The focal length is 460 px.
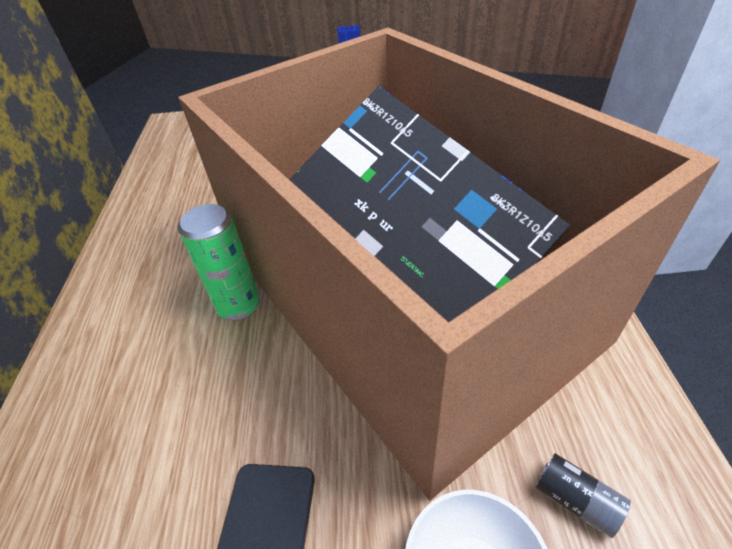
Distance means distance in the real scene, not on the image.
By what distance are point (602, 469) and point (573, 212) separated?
0.753 feet

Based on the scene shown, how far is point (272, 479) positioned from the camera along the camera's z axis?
1.303 ft

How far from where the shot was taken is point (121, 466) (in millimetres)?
422

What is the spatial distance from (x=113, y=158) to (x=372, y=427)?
0.851 m

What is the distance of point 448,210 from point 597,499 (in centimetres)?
25.7

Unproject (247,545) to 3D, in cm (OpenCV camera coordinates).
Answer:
(-9.4, 21.5, 36.3)

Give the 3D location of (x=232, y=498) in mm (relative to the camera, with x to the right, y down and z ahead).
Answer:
(-113, 190, 389)

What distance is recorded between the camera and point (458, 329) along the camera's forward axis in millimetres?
236

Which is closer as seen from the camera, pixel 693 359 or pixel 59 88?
pixel 59 88

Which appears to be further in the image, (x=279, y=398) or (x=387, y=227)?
(x=279, y=398)

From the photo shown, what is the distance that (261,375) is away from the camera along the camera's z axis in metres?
0.480

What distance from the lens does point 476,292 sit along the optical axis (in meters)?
0.390

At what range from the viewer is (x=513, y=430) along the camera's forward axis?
1.387 ft

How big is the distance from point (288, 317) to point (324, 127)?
23.3 centimetres

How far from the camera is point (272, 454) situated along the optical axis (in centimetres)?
42.1

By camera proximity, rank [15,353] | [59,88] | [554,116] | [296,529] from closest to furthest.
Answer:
1. [296,529]
2. [554,116]
3. [15,353]
4. [59,88]

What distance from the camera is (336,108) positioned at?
0.549 metres
